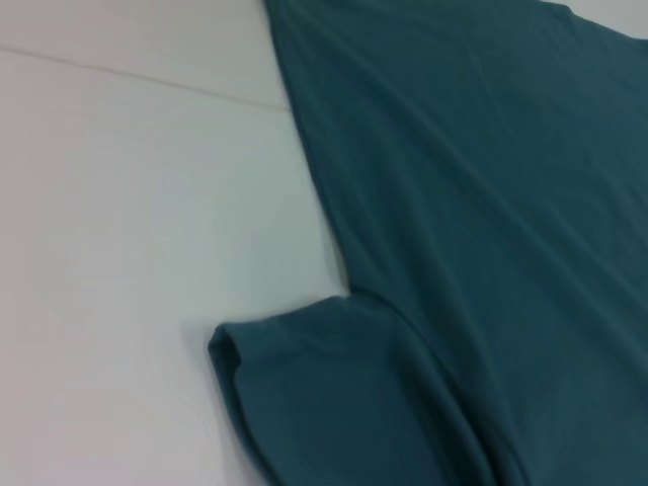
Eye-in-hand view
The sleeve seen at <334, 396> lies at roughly 9 inches from the camera.
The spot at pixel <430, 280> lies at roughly 12 inches from the camera.
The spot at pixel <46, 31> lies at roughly 12 inches from the camera.
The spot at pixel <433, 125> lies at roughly 16 inches from the camera.
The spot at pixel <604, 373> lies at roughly 12 inches from the camera.
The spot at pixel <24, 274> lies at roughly 9 inches from the camera.
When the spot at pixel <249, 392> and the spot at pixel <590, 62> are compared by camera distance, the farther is the spot at pixel <590, 62>.
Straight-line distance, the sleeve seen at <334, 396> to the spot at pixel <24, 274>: 5 inches.
